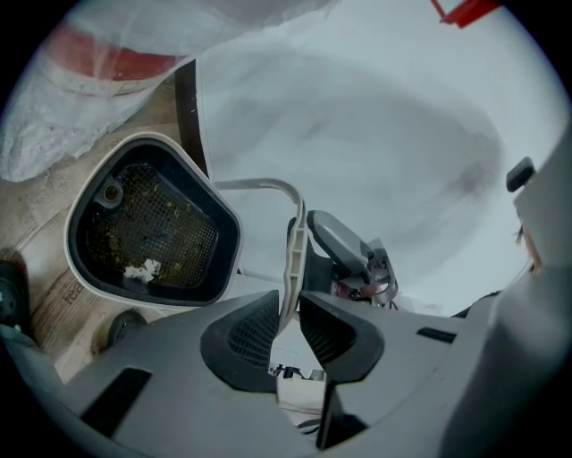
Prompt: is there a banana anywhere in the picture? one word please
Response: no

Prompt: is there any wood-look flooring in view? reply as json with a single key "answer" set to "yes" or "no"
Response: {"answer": "yes"}

Prompt: Need depth of the point at (373, 118) from the camera. Reply in plain English.
Response: The camera is separated from the point at (373, 118) by 8in.

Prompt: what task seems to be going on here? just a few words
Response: handling a dirty mesh-bottomed basket

Prompt: Estimate, in the real 3D scene, the distance from the spot at (291, 260) to the point at (222, 137). Reply in plain English.
Response: Straight-line distance, the spot at (291, 260) to the point at (222, 137): 13in.

Prompt: please estimate depth for the spot at (291, 260)
Reply in plain English.
Response: The picture puts the spot at (291, 260) at a depth of 5in.

Prompt: farther from camera: the point at (306, 127) or the point at (398, 245)? Reply in plain English.
Response: Of the point at (306, 127) and the point at (398, 245), the camera is farther from the point at (398, 245).

